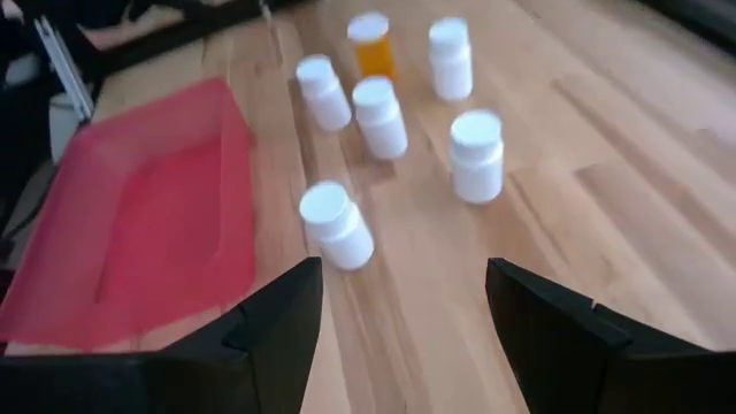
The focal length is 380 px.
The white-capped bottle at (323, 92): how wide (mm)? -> About 37mm
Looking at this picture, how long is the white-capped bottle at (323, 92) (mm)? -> About 78mm
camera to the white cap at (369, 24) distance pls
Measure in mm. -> About 400mm
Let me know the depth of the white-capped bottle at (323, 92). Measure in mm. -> About 373mm
